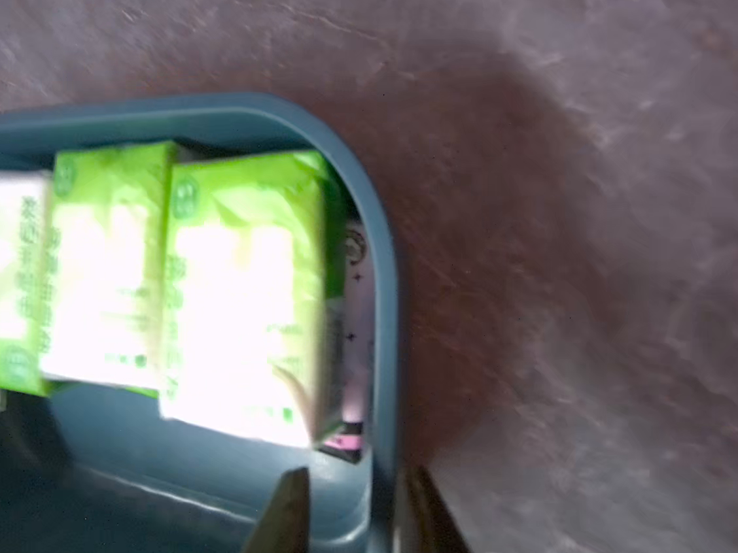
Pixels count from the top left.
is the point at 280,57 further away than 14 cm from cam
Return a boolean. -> True
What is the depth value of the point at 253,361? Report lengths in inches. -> 4.7
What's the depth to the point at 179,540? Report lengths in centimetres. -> 18.2
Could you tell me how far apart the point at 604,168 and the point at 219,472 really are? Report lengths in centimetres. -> 18.2
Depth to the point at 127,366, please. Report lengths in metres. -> 0.134
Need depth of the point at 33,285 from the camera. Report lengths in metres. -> 0.148
